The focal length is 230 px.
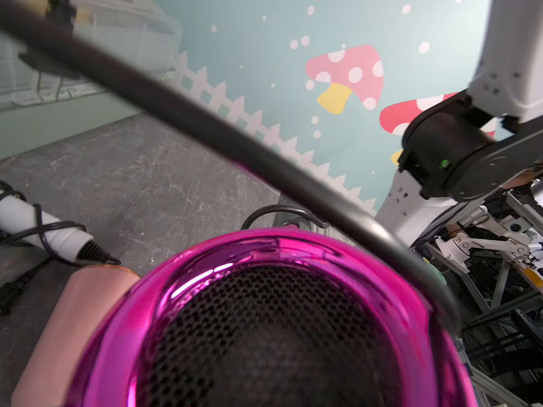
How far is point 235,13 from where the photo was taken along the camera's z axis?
527 mm

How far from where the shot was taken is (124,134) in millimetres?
492

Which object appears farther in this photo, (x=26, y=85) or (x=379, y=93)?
(x=379, y=93)

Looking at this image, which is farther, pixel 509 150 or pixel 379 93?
pixel 379 93

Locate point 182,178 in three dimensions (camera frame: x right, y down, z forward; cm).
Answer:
(-20.1, -5.4, 50.9)

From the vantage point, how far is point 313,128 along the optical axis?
24.76 inches

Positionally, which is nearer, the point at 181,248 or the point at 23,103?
the point at 23,103

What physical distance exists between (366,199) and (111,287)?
667 millimetres

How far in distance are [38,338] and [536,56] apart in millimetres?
498

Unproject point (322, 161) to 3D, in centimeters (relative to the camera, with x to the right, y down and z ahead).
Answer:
(15.2, -11.7, 67.2)

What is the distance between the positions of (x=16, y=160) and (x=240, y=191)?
15.87 inches

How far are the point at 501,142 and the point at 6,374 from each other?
0.49 meters

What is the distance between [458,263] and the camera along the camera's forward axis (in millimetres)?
1149

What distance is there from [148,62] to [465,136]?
0.56 meters

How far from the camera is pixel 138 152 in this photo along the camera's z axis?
48.2cm

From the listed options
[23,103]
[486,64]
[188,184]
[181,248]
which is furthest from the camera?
[188,184]

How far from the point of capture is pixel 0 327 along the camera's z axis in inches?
9.01

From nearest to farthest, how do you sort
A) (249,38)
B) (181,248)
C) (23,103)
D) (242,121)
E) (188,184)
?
(23,103) → (181,248) → (188,184) → (249,38) → (242,121)

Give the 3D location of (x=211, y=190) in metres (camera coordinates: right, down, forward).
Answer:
(-0.143, -0.031, 0.542)

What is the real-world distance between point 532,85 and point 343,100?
43.6 cm

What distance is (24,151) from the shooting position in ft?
1.11

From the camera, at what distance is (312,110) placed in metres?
0.61

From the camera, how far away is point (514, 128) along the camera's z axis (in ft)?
0.66
